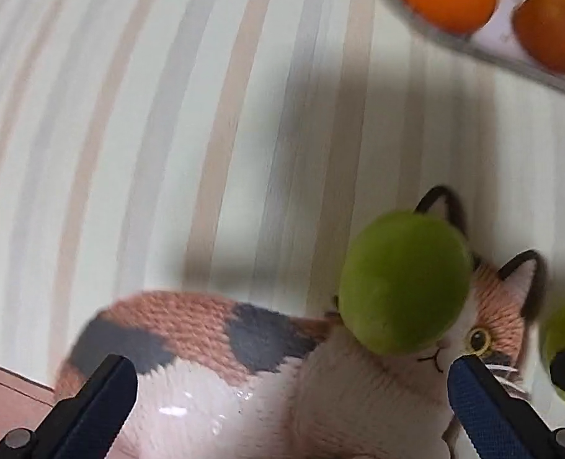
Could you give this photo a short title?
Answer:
Green fruit on a calico cat
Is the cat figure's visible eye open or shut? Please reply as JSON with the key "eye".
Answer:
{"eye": "open"}
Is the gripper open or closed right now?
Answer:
The gripper is open.
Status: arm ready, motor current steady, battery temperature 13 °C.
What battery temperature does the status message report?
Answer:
13 °C
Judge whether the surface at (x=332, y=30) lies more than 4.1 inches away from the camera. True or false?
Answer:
true
